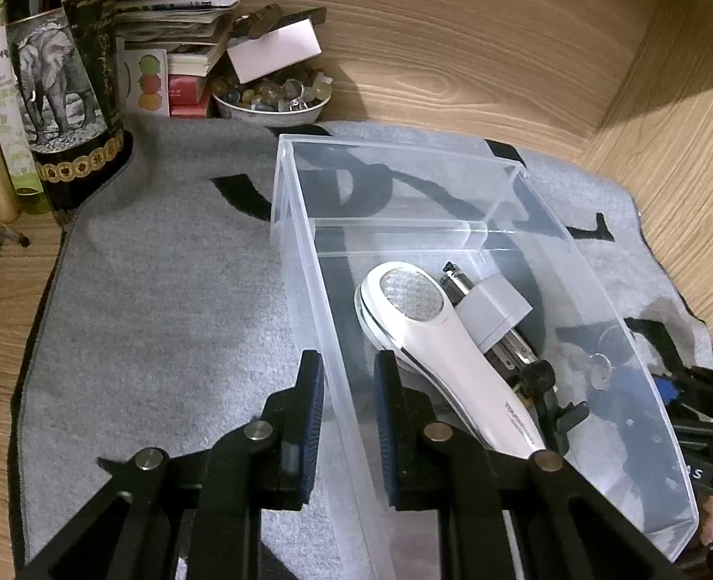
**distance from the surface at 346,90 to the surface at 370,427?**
33.2 cm.

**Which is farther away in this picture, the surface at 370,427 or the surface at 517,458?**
The surface at 370,427.

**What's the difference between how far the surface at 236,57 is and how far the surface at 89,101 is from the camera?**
9.1 cm.

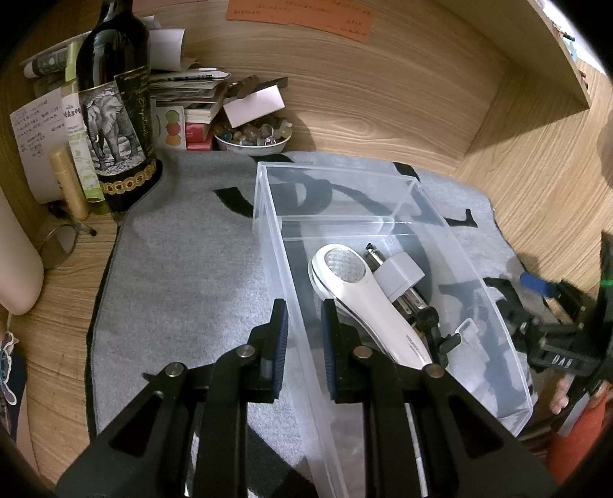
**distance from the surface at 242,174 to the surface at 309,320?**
18.3 cm.

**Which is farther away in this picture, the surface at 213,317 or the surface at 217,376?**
The surface at 213,317.

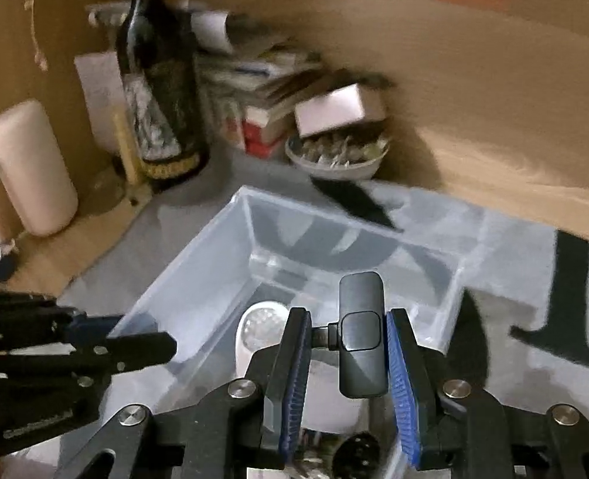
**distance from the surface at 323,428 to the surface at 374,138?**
28.9 cm.

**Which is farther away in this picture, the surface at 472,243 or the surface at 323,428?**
The surface at 472,243.

